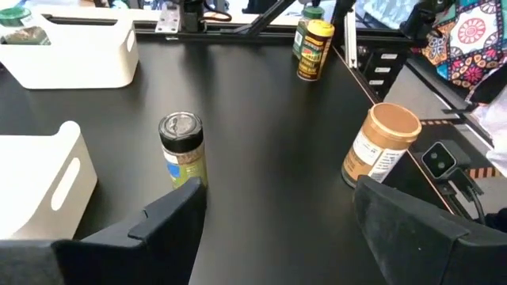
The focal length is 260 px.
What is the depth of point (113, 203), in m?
0.311
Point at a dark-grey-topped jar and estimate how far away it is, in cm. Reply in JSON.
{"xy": [182, 146], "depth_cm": 25.7}
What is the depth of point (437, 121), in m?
1.901
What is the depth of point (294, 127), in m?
0.437
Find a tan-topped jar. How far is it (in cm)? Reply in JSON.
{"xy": [381, 142], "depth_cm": 29.3}
